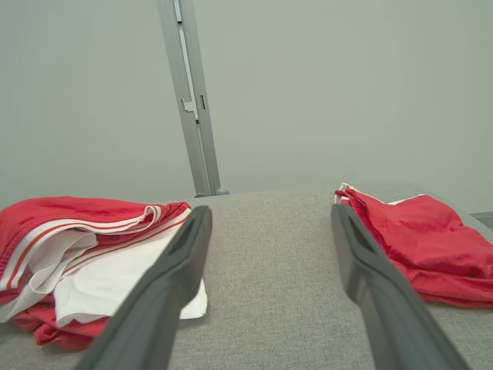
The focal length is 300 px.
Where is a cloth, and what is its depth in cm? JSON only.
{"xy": [53, 236], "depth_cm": 26.4}
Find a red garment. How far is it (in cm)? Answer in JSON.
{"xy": [462, 274], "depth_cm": 27.3}
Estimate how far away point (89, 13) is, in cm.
66.7
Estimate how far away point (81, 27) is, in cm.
67.7
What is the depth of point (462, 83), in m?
0.774
